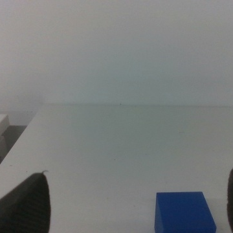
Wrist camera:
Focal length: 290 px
Prompt: how far sideways is the small deep-blue cube at x=184, y=211 from the tool tip
Measure in cm.
Response: 5.2 centimeters to the right

Prompt: How far to go forward till I'm level with the small deep-blue cube at x=184, y=211? Measure in cm.
Response: 13.7 centimeters

